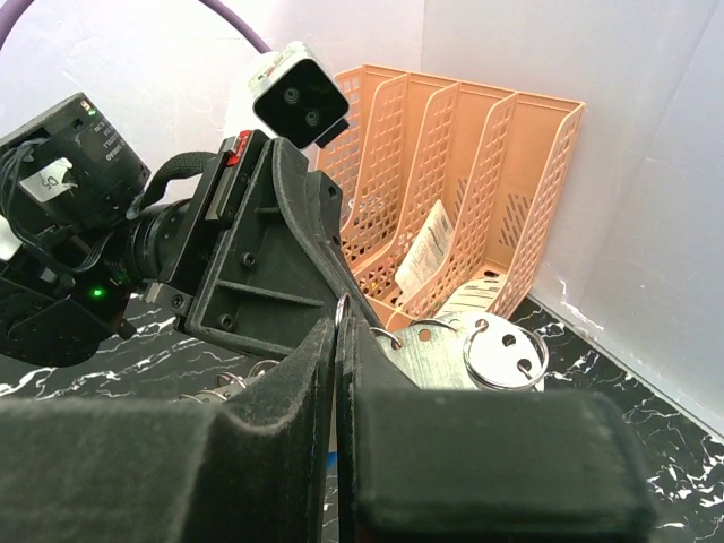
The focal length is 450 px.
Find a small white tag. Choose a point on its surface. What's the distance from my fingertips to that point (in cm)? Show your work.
Where the fingertips would meet: at (338, 325), depth ~ 14.9 cm
Small white tag: at (43, 186), depth ~ 21.8 cm
Forward = object depth - fingertip depth = 21.8 - 14.9 = 6.9 cm
Right of the fingertips ~ -15.0 cm
Down from the fingertips ~ -6.1 cm
Straight-line distance = sqrt(forward**2 + right**2 + down**2) = sqrt(6.9**2 + (-15.0)**2 + (-6.1)**2) = 17.6 cm
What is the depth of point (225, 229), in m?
0.202
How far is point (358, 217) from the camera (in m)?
0.669
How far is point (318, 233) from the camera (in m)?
0.214
